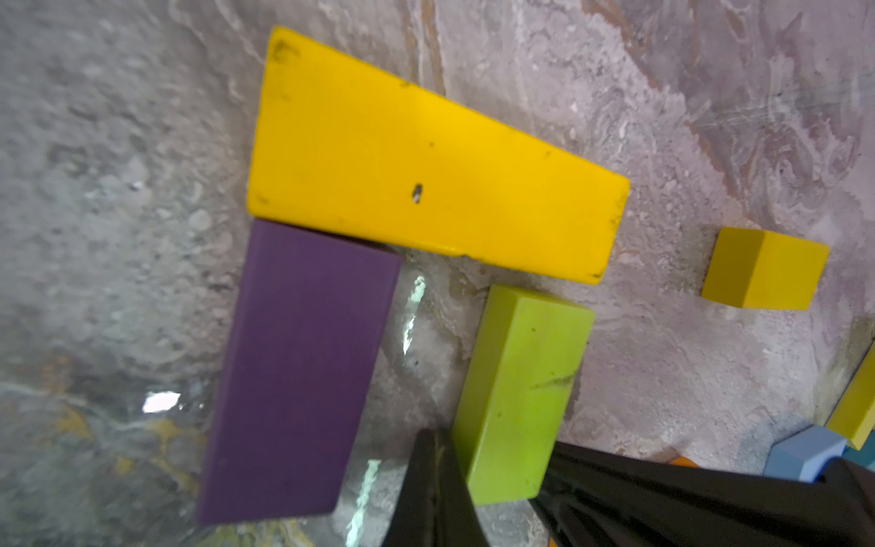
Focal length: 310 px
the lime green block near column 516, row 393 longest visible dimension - 61 millimeters
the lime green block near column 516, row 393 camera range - 86 millimeters
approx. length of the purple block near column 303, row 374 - 59 millimeters
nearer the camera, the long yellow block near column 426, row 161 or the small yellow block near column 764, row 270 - The long yellow block
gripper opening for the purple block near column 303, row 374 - 28 millimeters
